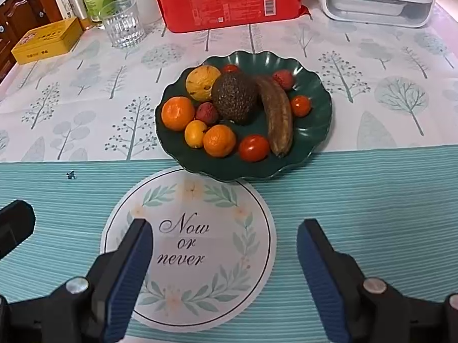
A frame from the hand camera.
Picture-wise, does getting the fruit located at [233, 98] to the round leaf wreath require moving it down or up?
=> down
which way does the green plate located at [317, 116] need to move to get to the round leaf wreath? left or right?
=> left
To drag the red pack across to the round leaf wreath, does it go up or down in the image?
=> down
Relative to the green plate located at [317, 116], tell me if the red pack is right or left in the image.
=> left
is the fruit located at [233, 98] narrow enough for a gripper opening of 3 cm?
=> No
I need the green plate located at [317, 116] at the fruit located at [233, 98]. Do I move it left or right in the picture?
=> left
